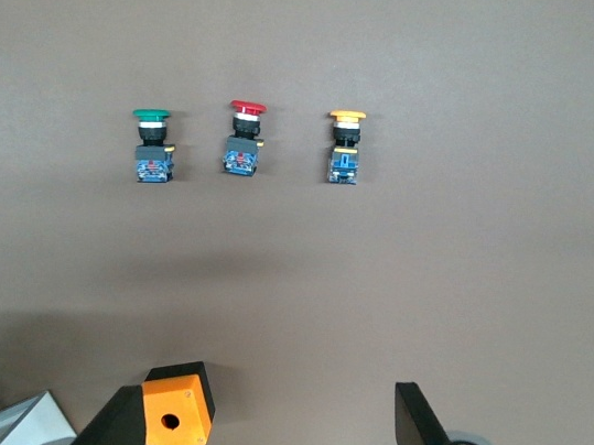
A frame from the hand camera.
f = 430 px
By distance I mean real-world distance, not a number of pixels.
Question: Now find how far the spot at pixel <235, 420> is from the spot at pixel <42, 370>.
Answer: about 26.0cm

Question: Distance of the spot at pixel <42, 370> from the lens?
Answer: about 54.6cm

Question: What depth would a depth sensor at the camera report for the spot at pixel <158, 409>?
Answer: about 48.9cm

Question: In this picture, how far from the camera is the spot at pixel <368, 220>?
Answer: about 50.7cm

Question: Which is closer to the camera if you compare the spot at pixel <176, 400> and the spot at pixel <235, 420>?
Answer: the spot at pixel <176, 400>

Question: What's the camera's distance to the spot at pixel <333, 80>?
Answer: about 47.3cm

